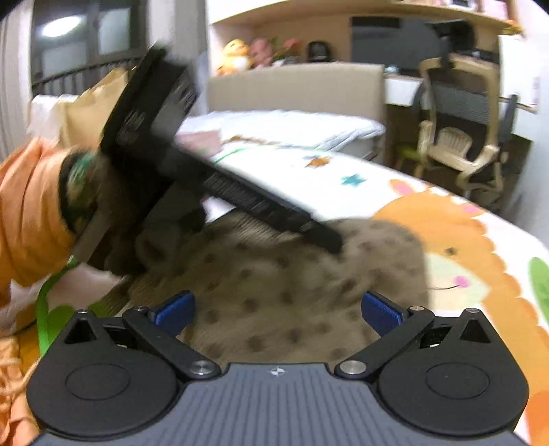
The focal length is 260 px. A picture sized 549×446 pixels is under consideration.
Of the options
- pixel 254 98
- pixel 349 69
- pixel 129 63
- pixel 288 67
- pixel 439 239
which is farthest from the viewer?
pixel 129 63

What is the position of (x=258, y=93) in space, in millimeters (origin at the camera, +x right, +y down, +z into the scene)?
(-147, -1019, 1676)

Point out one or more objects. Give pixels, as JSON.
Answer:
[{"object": "orange sleeve", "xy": [27, 212]}]

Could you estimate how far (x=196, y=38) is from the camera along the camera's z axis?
223.5 cm

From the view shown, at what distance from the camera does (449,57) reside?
0.704 meters

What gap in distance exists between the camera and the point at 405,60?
50.51 inches

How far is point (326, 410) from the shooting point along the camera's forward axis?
0.041 metres

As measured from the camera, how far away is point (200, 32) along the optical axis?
2.221 m

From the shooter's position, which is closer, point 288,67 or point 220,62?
point 288,67

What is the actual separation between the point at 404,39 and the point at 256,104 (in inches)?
47.69

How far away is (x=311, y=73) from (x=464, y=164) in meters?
1.060

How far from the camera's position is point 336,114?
140.9 cm

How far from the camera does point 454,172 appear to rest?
1.014 m

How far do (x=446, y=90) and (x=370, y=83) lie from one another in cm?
44.5

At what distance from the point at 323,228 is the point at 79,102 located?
74.1cm

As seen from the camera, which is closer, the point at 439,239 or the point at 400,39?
the point at 439,239

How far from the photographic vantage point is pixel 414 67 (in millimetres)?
1261

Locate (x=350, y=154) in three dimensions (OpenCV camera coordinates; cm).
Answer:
(31.5, -33.6, 104.7)
